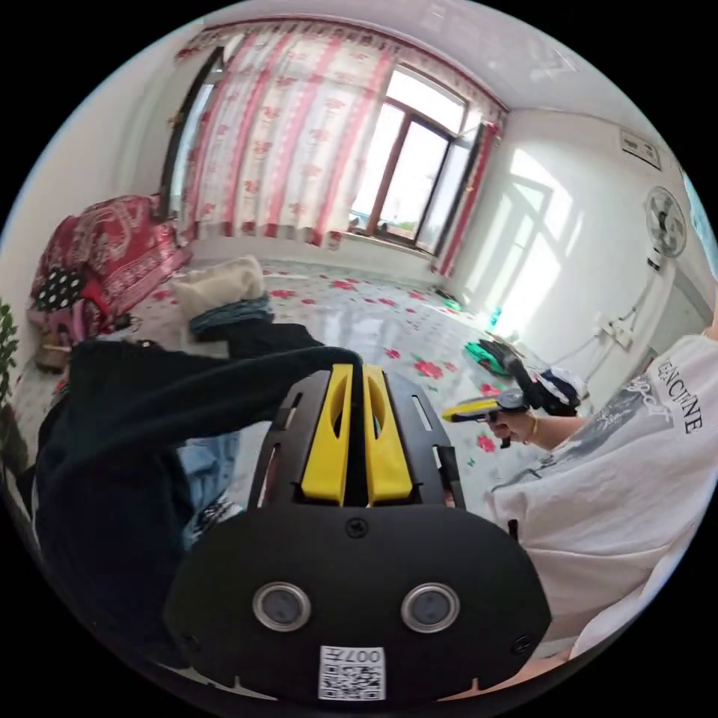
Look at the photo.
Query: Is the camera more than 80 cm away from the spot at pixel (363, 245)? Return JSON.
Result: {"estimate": true}
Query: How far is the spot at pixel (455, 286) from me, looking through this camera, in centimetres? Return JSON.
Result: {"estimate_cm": 216}
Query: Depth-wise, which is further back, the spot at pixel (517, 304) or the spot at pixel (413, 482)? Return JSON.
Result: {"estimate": "spot at pixel (517, 304)"}
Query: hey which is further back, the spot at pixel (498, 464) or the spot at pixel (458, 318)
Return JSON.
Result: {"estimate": "spot at pixel (458, 318)"}
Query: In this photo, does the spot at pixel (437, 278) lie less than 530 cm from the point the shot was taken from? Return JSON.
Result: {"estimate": true}
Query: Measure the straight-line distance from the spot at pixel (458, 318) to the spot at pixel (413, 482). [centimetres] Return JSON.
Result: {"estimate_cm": 191}
